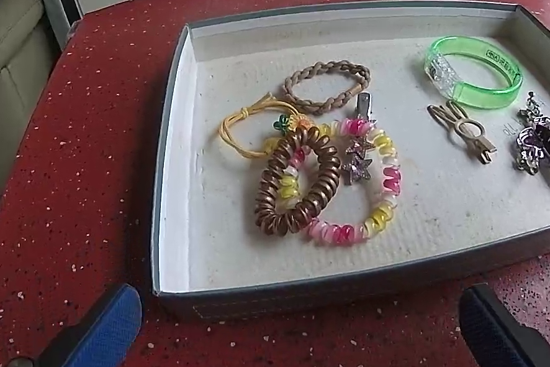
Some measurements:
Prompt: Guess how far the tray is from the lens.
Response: about 7.3 inches

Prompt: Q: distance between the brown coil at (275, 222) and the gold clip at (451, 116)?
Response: about 5.2 inches

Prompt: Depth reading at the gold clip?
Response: about 8.9 inches

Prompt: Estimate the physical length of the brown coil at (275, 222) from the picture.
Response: about 2.4 inches

